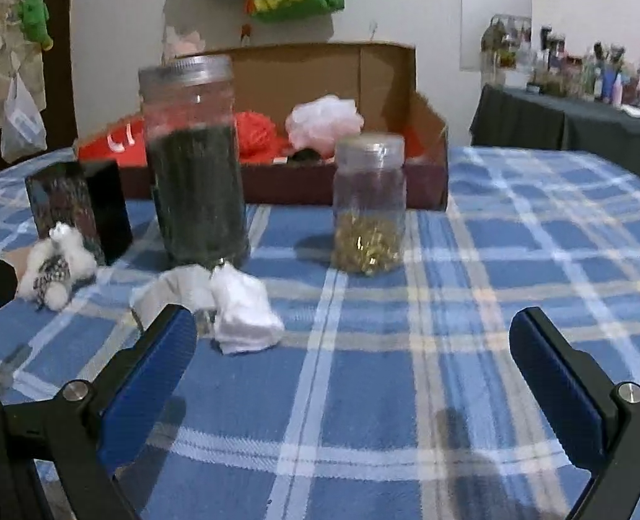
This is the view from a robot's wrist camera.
Guess how far the spot at <204, 365> is from the lens.
(1) 4.3 centimeters
(2) 16.4 centimeters
(3) 8.4 centimeters
2
Where along the depth axis is the white cloth at <239, 310>, counting from the camera?
(1) 8.1 centimeters
(2) 17.0 centimeters
2
Determine the distance from the white cloth at <239, 310> to the spot at <137, 290>.
(1) 8.3 centimeters
(2) 16.0 centimeters
1
What's the depth to the spot at <491, 472>?
(1) 5.2 centimeters
(2) 2.5 centimeters
(3) 22.7 centimeters
(4) 10.8 centimeters
4
does the camera sit more than 10 centimeters from the spot at <120, 289>
(1) No
(2) Yes
2
What's the extra depth of the spot at <512, 210> beyond the spot at <137, 290>?
(1) 12.5 centimeters
(2) 17.7 centimeters
(3) 6.2 centimeters
(4) 8.8 centimeters
4
What's the range from the camera to the spot at <415, 2>?
(1) 56.3 centimeters
(2) 113.4 centimeters
2
